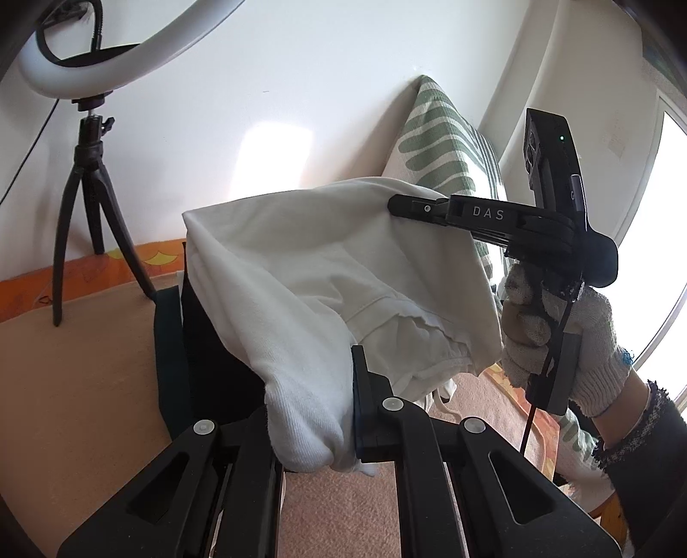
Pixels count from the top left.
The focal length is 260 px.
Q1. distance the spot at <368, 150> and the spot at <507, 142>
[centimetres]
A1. 67.2cm.

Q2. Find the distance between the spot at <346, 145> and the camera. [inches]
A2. 18.1in.

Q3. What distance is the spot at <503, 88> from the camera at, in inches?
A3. 25.8in.

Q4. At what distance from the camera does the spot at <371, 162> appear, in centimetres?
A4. 54.0cm.

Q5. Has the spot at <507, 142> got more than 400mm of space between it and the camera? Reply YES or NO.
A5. YES.

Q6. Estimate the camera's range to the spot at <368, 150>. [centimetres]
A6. 50.9cm.

